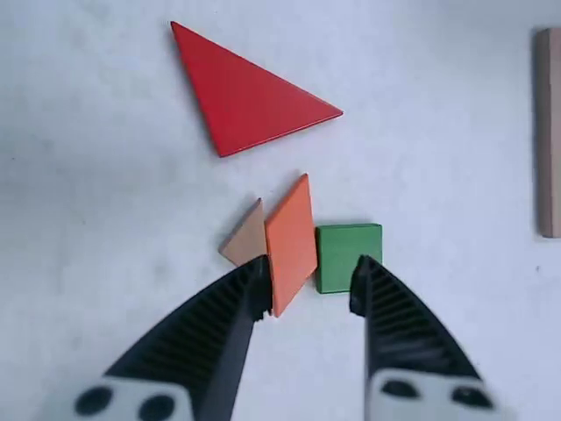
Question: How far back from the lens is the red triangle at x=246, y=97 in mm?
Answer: 196 mm

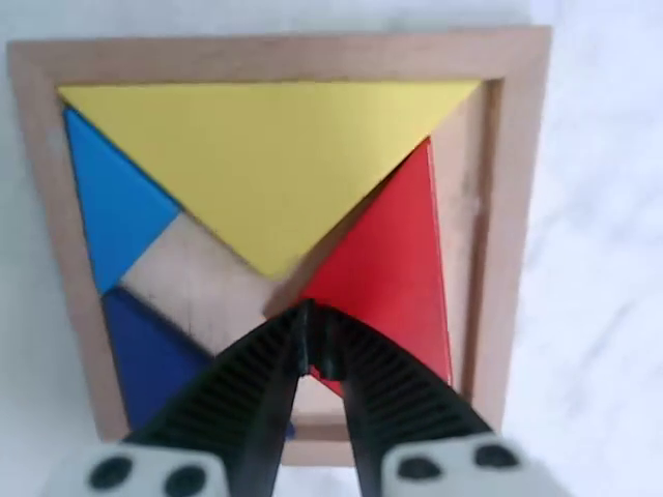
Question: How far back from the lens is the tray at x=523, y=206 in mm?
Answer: 114 mm

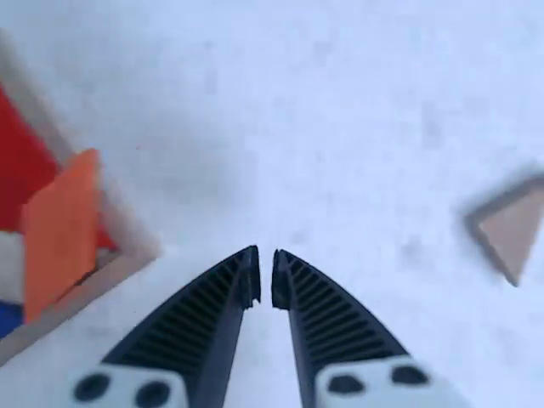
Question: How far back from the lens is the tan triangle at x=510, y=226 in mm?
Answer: 147 mm

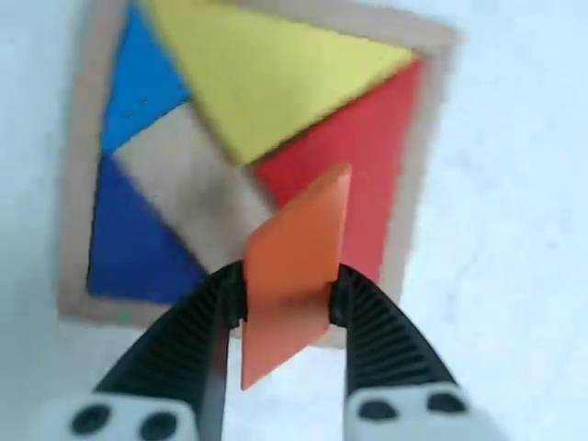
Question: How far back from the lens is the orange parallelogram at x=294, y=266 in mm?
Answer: 120 mm

